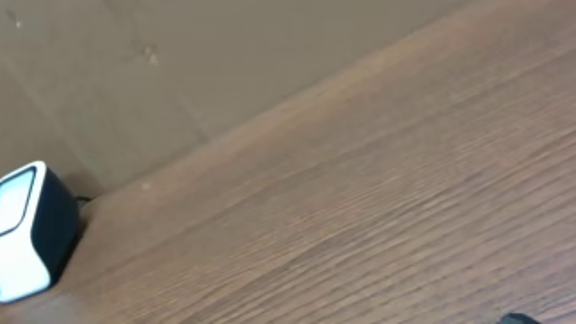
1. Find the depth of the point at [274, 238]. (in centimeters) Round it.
The camera is 45 centimetres from the point at [274, 238].
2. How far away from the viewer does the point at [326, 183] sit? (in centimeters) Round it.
Looks like 47 centimetres.
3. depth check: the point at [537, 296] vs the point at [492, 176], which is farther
I think the point at [492, 176].
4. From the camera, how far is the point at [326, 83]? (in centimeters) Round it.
62 centimetres or so.
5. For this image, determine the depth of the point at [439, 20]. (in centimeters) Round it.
About 60 centimetres.
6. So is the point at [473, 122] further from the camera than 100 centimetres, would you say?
No.
